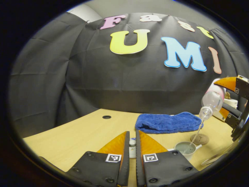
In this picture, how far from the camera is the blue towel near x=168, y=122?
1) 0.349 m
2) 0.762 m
1)

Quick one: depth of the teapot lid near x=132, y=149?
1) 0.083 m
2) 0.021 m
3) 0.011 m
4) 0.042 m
1)

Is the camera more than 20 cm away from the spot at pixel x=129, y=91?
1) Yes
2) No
1)

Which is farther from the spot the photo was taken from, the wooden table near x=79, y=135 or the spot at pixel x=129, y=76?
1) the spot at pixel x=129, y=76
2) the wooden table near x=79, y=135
1)

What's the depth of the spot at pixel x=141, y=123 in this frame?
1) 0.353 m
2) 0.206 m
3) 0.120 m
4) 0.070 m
1)

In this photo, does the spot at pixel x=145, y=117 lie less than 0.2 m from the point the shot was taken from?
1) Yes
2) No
2)

